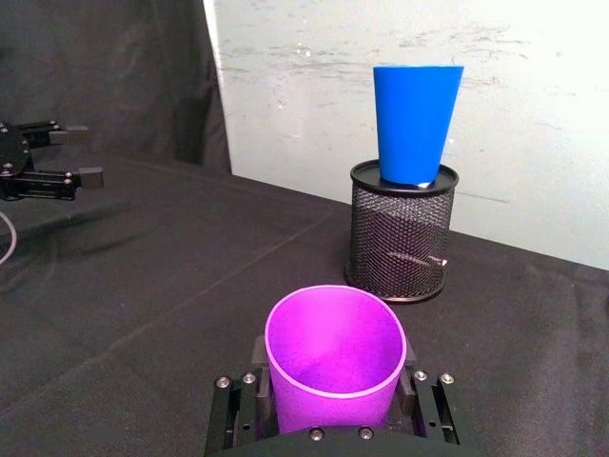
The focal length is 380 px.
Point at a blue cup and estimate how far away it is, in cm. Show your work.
Pixel: (415, 97)
Endpoints: (418, 67), (418, 184)
Size in the image = 184 - 67 = 117 px
True size ≈ 8.3 cm
Distance from the camera = focal length × true size / size in the image = 380 × 8.3 / 117 = 27.0 cm
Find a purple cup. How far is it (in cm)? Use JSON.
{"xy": [335, 340], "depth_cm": 16.8}
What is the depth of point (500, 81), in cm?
57.4
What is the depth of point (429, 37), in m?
0.62
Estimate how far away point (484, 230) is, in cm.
67.6
